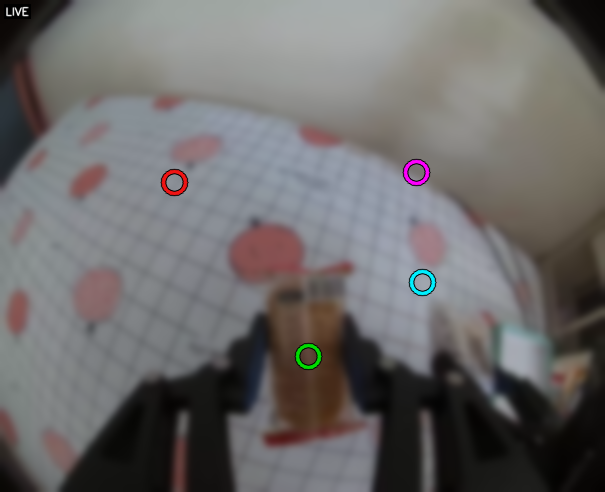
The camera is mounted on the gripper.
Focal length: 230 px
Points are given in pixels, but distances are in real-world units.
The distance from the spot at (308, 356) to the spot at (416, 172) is 41.5 centimeters.
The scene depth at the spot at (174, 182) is 23.3 centimeters.
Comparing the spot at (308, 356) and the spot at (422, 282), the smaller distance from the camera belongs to the spot at (308, 356).
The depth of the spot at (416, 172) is 38.5 centimeters.
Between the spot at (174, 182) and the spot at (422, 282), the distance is 31.0 centimeters.
